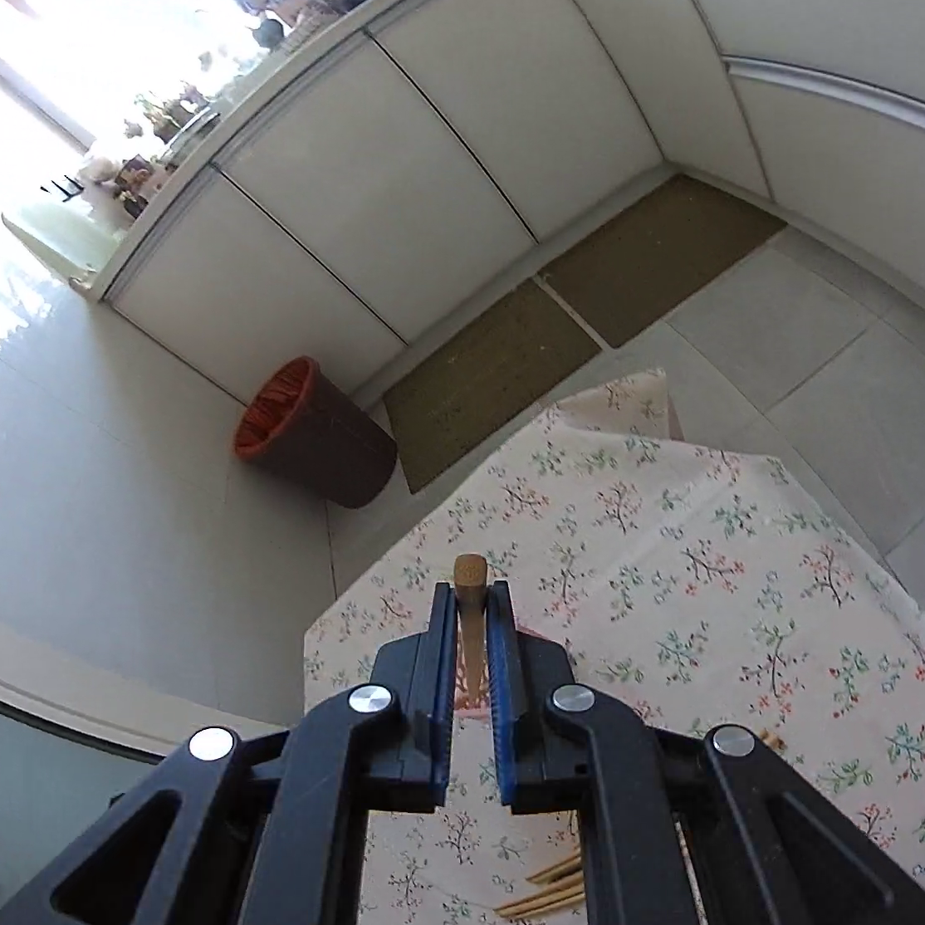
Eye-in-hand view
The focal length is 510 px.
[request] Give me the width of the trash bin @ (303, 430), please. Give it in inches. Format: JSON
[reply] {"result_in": 8.6}
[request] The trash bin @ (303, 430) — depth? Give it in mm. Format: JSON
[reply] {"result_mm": 974}
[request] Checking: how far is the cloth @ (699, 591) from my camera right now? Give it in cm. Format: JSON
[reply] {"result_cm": 40.0}
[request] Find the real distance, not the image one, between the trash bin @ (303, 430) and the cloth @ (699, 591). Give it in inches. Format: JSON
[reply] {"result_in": 31.6}
